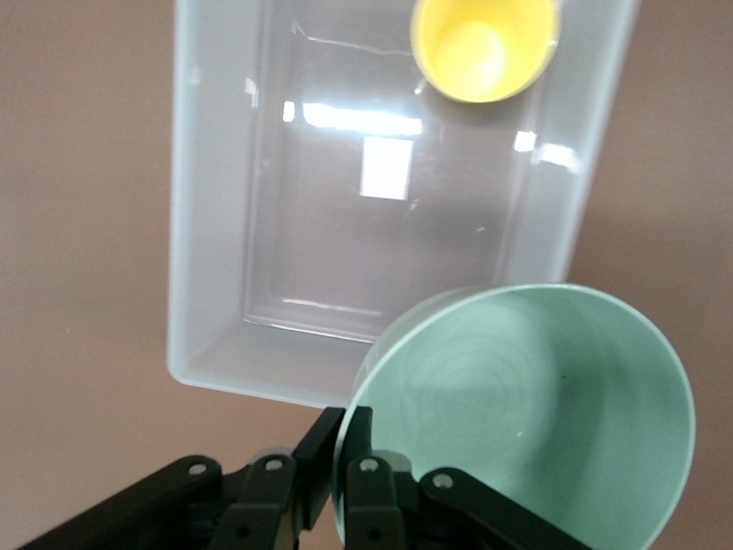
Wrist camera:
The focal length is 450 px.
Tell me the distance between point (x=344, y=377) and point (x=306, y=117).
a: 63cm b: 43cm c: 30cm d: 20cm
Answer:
d
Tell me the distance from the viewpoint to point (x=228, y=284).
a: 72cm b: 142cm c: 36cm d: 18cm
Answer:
c
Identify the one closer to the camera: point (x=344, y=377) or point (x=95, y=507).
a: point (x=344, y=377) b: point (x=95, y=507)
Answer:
b
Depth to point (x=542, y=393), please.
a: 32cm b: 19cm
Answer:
b
